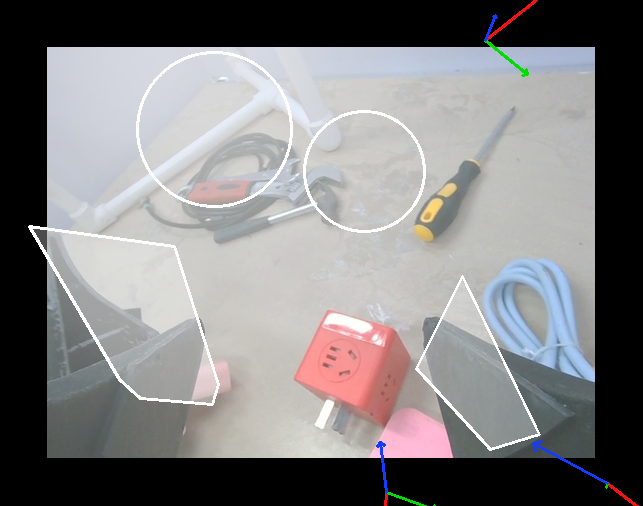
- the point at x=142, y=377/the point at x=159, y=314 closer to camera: The point at x=142, y=377.
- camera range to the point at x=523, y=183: 14.1 inches.
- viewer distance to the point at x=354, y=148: 19.1 inches.
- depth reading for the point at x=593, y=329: 10.5 inches.
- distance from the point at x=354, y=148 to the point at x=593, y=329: 12.9 inches.
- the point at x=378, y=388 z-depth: 10.0 inches.
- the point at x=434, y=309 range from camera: 12.6 inches.
